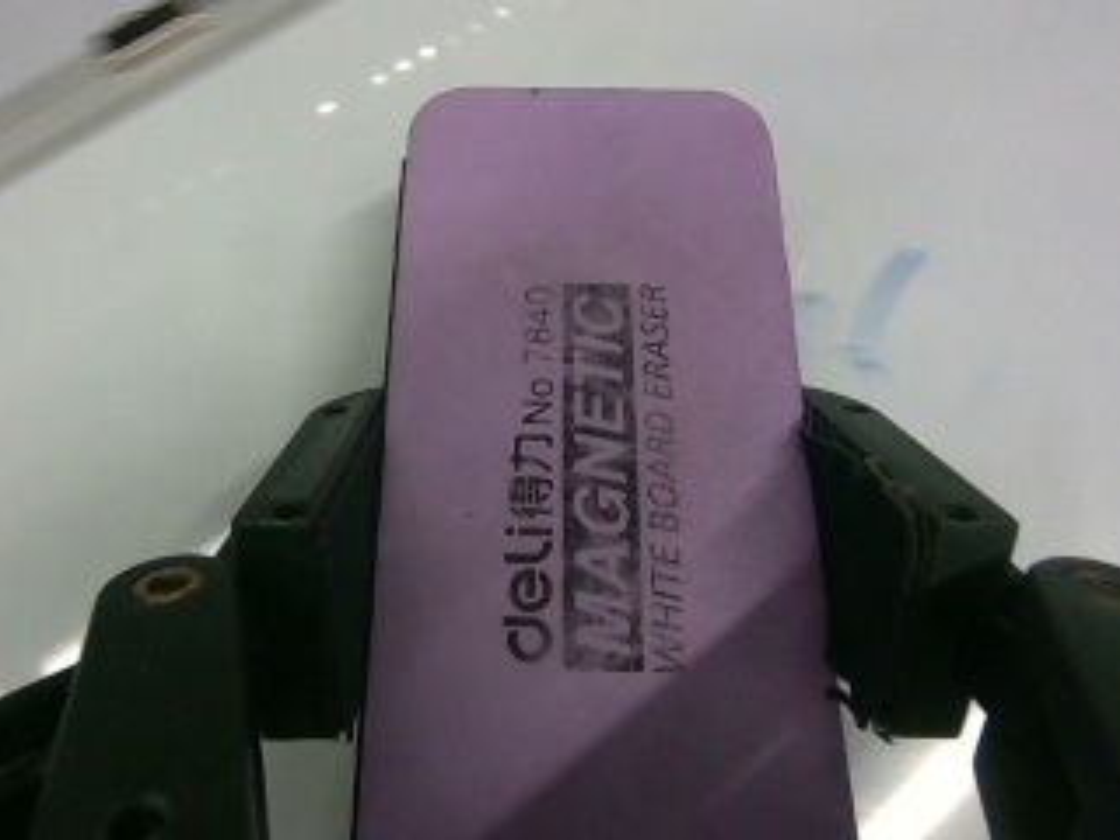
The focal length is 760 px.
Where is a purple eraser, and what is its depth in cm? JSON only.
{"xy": [600, 708], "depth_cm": 7.5}
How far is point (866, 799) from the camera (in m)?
0.102
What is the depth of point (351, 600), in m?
0.074
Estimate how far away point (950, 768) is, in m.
0.102
